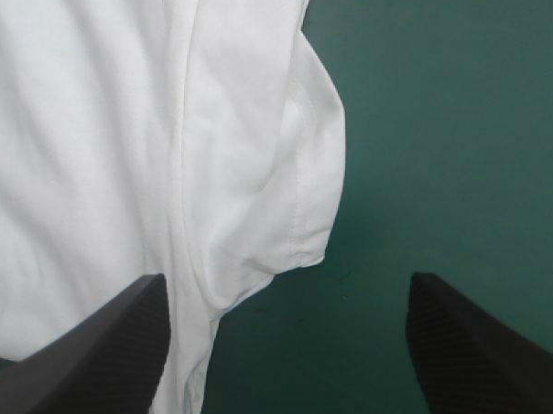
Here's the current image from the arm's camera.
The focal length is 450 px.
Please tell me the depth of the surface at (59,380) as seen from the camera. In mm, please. 74 mm
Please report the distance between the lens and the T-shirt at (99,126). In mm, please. 216 mm
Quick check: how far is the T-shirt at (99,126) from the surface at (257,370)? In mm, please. 145 mm
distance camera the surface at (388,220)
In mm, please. 225 mm
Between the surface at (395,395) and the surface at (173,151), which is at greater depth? The surface at (395,395)
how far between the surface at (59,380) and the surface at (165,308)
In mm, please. 46 mm
